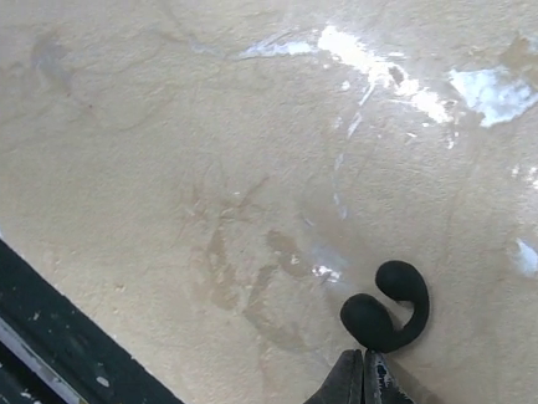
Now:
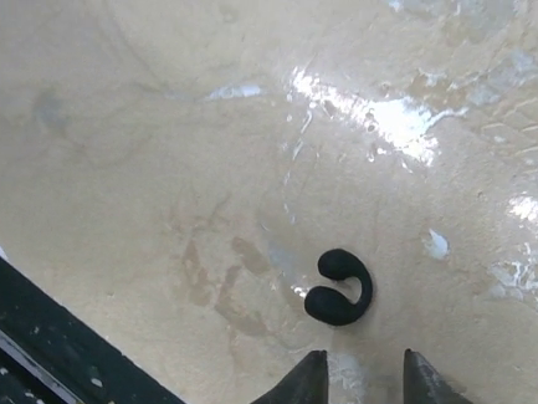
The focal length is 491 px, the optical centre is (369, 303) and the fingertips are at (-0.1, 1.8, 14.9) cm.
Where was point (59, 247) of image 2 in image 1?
[60, 227]
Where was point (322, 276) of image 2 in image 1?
[378, 289]
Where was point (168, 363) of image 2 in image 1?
[185, 373]
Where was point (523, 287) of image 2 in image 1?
out of view
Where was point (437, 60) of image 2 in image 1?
out of view
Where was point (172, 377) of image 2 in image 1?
[189, 389]
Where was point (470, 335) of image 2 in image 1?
out of view
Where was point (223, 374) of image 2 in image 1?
[250, 392]
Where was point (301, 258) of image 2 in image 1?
[351, 262]
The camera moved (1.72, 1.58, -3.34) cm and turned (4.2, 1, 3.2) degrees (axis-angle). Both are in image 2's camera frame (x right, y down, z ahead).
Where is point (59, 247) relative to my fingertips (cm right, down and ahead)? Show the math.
Match in image 1: (60, 227)
Lens distortion: small
Without the rotation = (60, 227) rotated by (-4.2, -1, -3.2) degrees = (47, 280)
Disparity in y = 280 - 247 = 33 px
Pixels from centre = 280 - 303 = -23 px
Depth = (focal length · move down - pixels from centre · move ahead) / disparity = (491 · 1.58 - (-23) · (-3.34)) / 33 = (775.78 - 76.82) / 33 = 698.96 / 33 = 21.2 cm
Right of the camera ≈ -13.6 cm
Down from the camera ≈ -2.4 cm
Offset = (right, down, depth) - fingertips = (-13.6, -2.4, 21.2) - (-0.1, 1.8, 14.9) = (-13.5, -4.2, 6.3) cm
If I closed now, would that point be between the fingertips? no
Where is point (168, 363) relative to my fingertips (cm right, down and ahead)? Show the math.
Match in image 1: (185, 373)
Lens distortion: small
Without the rotation = (185, 373) rotated by (-4.2, -1, -3.2) degrees = (178, 421)
Disparity in y = 421 - 363 = 58 px
Pixels from centre = 421 - 303 = 118 px
Depth = (focal length · move down - pixels from centre · move ahead) / disparity = (491 · 1.58 - 118 · (-3.34)) / 58 = (775.78 - (-394.12)) / 58 = 1169.9 / 58 = 20.2 cm
Right of the camera = (x - centre x) · depth / focal length = (168 - 369) · 20.2 / 491 = -8.3 cm
Down from the camera = (y - centre y) · depth / focal length = (363 - 303) · 20.2 / 491 = 2.5 cm
Offset = (right, down, depth) - fingertips = (-8.3, 2.5, 20.2) - (-0.1, 1.8, 14.9) = (-8.2, 0.7, 5.3) cm
If I closed now, would that point be between the fingertips? no
